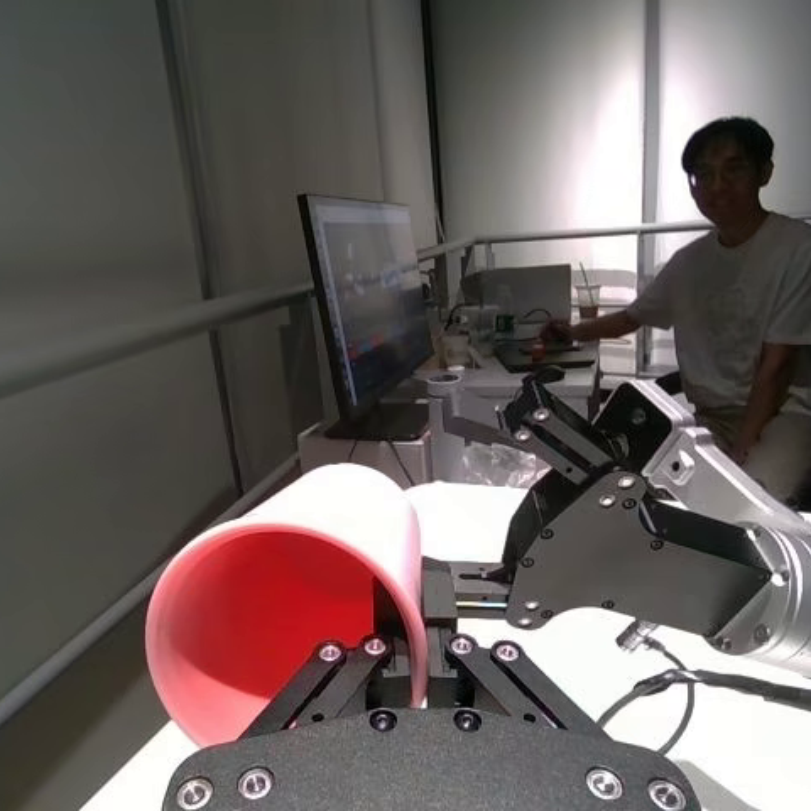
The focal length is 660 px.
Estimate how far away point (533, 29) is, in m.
3.009
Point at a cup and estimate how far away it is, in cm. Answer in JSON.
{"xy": [276, 582], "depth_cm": 20.2}
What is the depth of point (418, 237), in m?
3.079
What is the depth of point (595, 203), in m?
3.146
